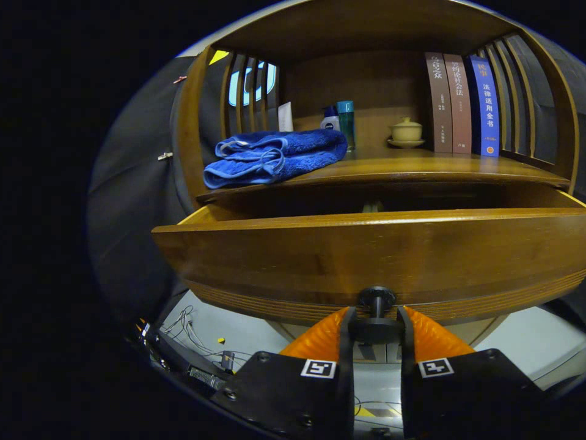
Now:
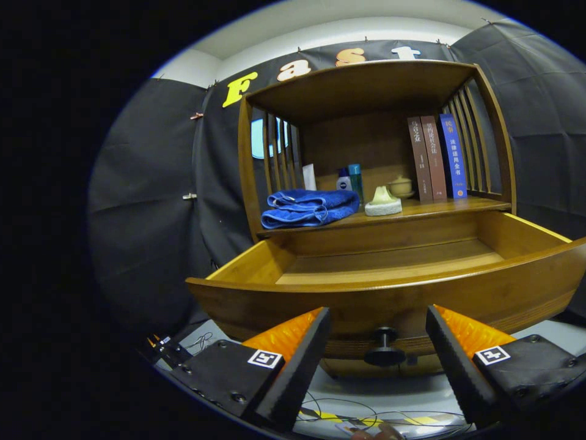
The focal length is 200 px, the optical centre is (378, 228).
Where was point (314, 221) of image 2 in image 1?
[265, 176]
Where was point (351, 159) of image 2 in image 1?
[342, 98]
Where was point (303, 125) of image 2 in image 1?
[284, 63]
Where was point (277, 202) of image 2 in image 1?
[226, 149]
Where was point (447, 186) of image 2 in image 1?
[473, 139]
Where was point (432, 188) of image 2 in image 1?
[453, 138]
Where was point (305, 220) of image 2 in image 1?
[254, 174]
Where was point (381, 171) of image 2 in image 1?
[382, 112]
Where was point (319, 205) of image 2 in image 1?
[277, 150]
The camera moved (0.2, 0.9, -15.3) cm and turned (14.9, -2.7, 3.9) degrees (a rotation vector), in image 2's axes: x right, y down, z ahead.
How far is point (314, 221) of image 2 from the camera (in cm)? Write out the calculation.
Same point in image 1: (265, 176)
Lens distortion: too large to triangulate
Estimated depth ≈ 35.4 cm
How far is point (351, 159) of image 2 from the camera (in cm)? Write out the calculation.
Same point in image 1: (342, 98)
Lens distortion: too large to triangulate
Estimated depth ≈ 65.0 cm
